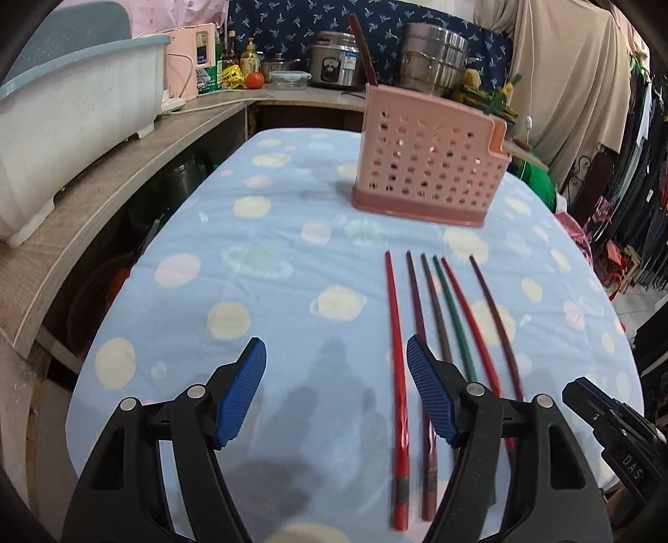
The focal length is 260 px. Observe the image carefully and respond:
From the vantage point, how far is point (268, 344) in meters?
0.175

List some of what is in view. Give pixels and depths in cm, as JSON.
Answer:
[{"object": "pink holder", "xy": [426, 167], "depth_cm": 25.3}, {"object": "spotted blue tablecloth", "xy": [251, 272], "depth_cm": 21.9}, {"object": "dark red stick", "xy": [363, 50], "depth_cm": 17.6}]

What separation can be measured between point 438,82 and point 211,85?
0.813m

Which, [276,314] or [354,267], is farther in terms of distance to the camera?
[354,267]

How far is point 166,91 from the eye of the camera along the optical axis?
1.335 feet

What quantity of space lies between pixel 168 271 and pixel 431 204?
0.296m

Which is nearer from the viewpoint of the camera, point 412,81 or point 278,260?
point 278,260

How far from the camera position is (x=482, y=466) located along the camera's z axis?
42 mm

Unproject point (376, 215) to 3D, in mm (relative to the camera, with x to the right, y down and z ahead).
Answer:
(49, -66, 297)

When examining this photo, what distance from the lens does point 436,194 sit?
275 millimetres

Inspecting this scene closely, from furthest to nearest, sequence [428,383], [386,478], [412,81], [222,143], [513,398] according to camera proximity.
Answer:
[412,81] > [222,143] > [513,398] > [386,478] > [428,383]

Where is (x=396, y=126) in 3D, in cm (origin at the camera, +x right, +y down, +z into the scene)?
(6.3, -14.6, 22.6)

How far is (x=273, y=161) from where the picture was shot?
0.380 meters

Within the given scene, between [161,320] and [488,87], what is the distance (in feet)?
4.844

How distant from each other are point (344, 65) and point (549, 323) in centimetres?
102.2

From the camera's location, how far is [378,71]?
994mm

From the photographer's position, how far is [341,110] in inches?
27.17

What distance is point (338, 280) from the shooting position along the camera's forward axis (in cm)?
22.3
